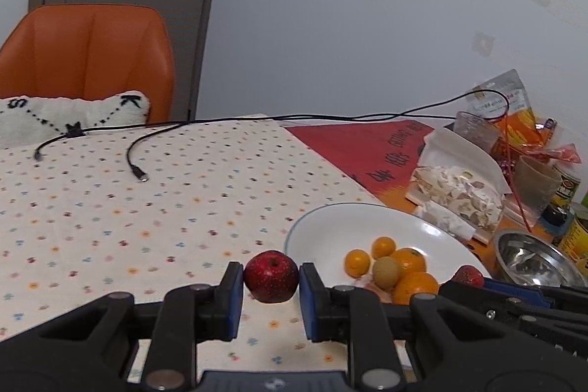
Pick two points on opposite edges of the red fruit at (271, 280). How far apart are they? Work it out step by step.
True size ≈ 2.3 cm
Opposite edges: (271, 250), (271, 303)
Size in the image = 303 - 250 = 53 px
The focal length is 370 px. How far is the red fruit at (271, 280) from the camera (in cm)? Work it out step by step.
Distance from the camera = focal length * true size / size in the image = 370 * 2.3 / 53 = 16.1 cm
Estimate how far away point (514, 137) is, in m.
0.670
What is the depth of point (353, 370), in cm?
6.4
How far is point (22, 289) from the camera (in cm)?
23.7
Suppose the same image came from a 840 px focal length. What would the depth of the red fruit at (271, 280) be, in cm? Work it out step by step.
Distance from the camera = focal length * true size / size in the image = 840 * 2.3 / 53 = 36.5 cm
